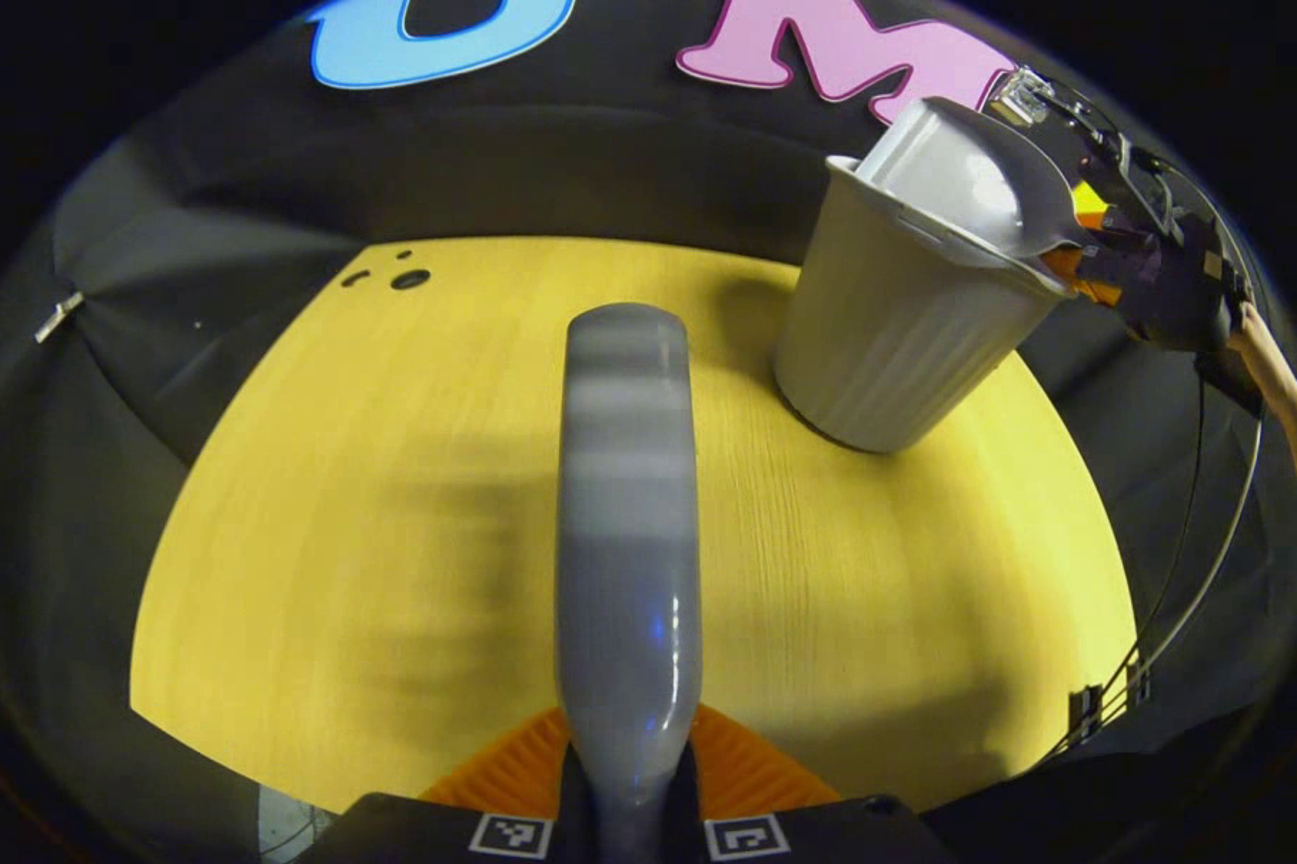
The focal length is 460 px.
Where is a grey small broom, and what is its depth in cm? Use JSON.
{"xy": [627, 518], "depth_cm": 11.6}
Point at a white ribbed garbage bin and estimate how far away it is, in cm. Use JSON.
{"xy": [893, 348], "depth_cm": 25.5}
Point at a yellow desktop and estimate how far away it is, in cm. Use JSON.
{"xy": [363, 547], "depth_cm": 28.1}
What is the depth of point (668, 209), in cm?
45.2
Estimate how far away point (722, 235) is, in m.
0.487
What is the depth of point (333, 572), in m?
0.268
